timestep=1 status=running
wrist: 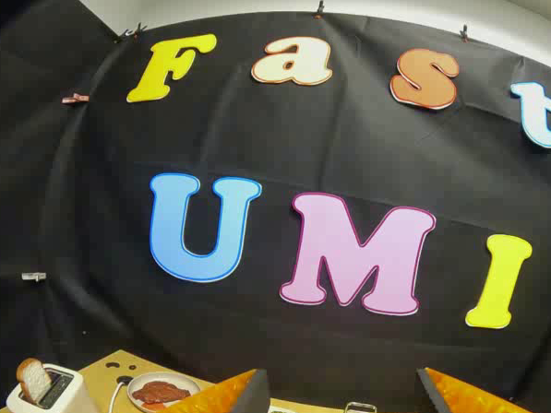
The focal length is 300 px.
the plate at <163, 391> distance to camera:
61 centimeters.
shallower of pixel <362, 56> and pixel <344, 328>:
Pixel <344, 328>.
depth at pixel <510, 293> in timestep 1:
60 centimeters.
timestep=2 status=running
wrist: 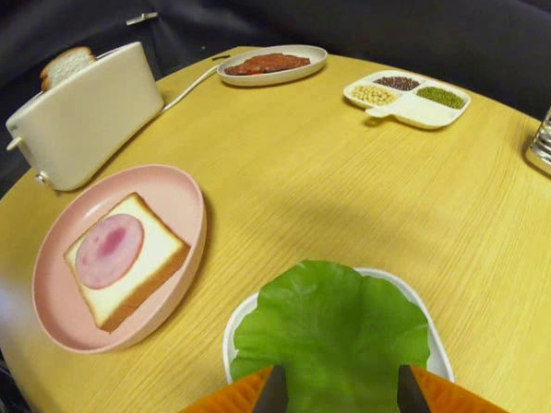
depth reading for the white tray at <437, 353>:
15 centimeters.
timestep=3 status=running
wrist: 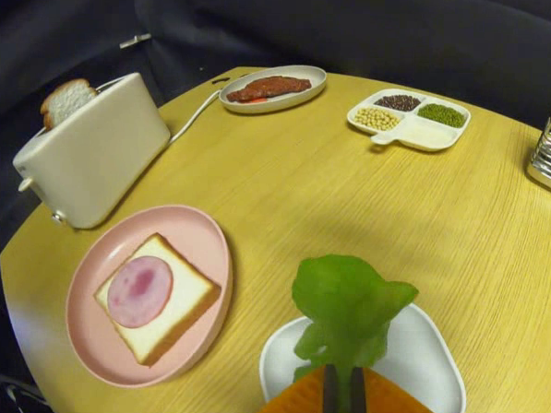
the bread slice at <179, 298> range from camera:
24 centimeters.
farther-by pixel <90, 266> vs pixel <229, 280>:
5 centimeters.
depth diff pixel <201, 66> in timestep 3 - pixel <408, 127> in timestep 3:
58 centimeters.
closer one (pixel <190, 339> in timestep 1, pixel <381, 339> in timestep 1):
Pixel <381, 339> in timestep 1.
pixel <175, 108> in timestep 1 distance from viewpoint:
87 centimeters.
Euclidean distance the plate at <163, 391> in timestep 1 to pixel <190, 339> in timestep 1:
20 centimeters.
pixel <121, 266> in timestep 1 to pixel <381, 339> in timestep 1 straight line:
80 centimeters.
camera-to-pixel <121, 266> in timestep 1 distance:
85 centimeters.
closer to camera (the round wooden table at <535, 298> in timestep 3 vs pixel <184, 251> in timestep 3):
The round wooden table at <535, 298> in timestep 3.
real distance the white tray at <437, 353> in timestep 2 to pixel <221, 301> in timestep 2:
16 centimeters.
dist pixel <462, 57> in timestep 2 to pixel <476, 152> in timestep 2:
29 centimeters.
